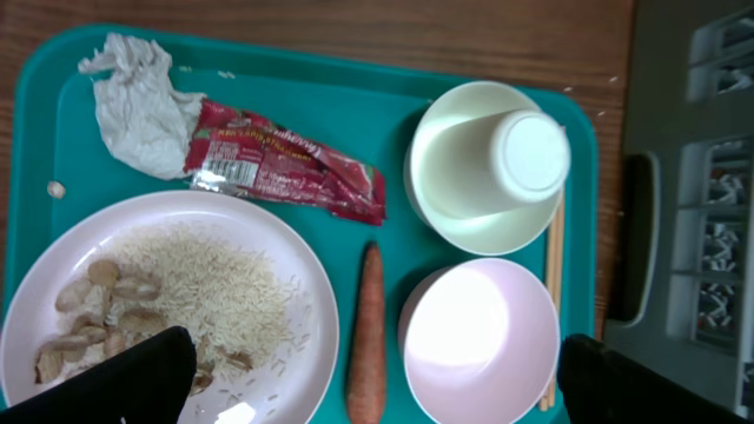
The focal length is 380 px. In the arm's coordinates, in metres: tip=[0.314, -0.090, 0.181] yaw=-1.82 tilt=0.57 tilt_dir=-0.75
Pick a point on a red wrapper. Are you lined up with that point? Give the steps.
Red wrapper: at (252, 159)
Spot straight below the gripper: (303, 273)
Gap right in the image ≈ -0.033 m
Gap up in the image ≈ 0.073 m
Image right, in the arm's axes = (cos(yaw), sin(yaw)) = (cos(-1.82), sin(-1.82)) = (-0.247, -0.969)
Image up, in the arm's axes = (-sin(yaw), cos(yaw)) = (0.969, -0.247)
Move = gap right × image right + gap up × image up = -0.033 × (-0.247, -0.969) + 0.073 × (0.969, -0.247) = (0.079, 0.014) m
Goal = tip + move = (0.314, -0.090) + (0.079, 0.014) = (0.393, -0.076) m
Distance to move = √(0.079² + 0.014²) = 0.080 m
Lined up (within 0.02 m)? 0.080 ≥ 0.02, so no
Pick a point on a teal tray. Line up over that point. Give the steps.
Teal tray: at (351, 104)
Spot straight below the gripper: (303, 273)
Gap right in the image ≈ 0.035 m
Gap up in the image ≈ 0.121 m
Image right, in the arm's axes = (cos(yaw), sin(yaw)) = (cos(-1.82), sin(-1.82)) = (-0.247, -0.969)
Image up, in the arm's axes = (-sin(yaw), cos(yaw)) = (0.969, -0.247)
Move = gap right × image right + gap up × image up = 0.035 × (-0.247, -0.969) + 0.121 × (0.969, -0.247) = (0.109, -0.064) m
Goal = tip + move = (0.314, -0.090) + (0.109, -0.064) = (0.423, -0.154) m
Distance to move = √(0.109² + (-0.064)²) = 0.126 m
Lined up before moving (within 0.02 m)? 0.126 ≥ 0.02, so no
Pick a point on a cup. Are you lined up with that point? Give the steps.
Cup: at (498, 157)
Spot straight below the gripper: (303, 273)
Gap right in the image ≈ 0.102 m
Gap up in the image ≈ 0.071 m
Image right, in the arm's axes = (cos(yaw), sin(yaw)) = (cos(-1.82), sin(-1.82)) = (-0.247, -0.969)
Image up, in the arm's axes = (-sin(yaw), cos(yaw)) = (0.969, -0.247)
Move = gap right × image right + gap up × image up = 0.102 × (-0.247, -0.969) + 0.071 × (0.969, -0.247) = (0.044, -0.116) m
Goal = tip + move = (0.314, -0.090) + (0.044, -0.116) = (0.358, -0.206) m
Distance to move = √(0.044² + (-0.116)²) = 0.124 m
Lined up (within 0.02 m)? 0.124 ≥ 0.02, so no
